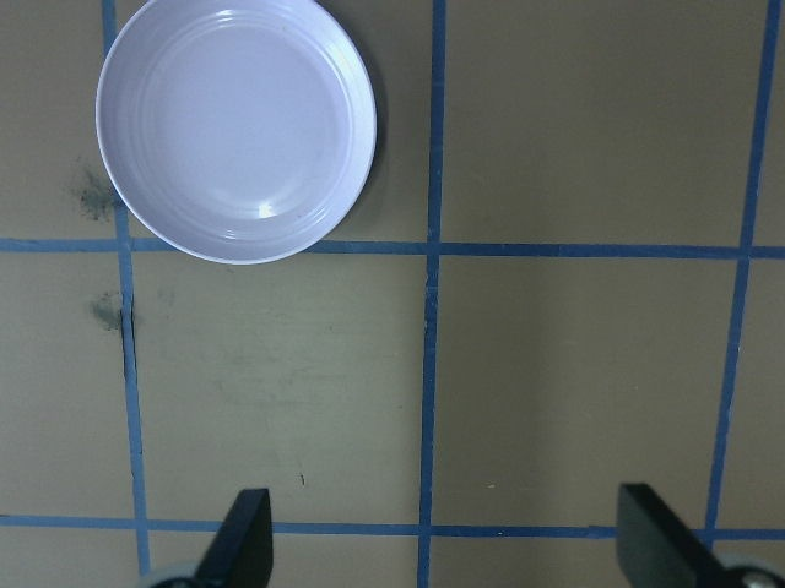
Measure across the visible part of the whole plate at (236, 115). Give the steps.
Real size ≈ 19.7 cm
Opposite edges: (97, 131), (374, 131)
Size in pixels = 374 − 97 = 277 px
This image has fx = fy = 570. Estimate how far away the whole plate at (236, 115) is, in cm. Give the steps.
Distance = focal length × real size / size in pixels = 570 × 19.7 / 277 = 40.5 cm
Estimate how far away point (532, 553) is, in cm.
47.9
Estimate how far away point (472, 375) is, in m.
0.45
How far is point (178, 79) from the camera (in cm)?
41.3
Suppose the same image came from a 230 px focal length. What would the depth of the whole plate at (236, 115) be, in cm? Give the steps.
Distance = focal length × real size / size in pixels = 230 × 19.7 / 277 = 16.4 cm
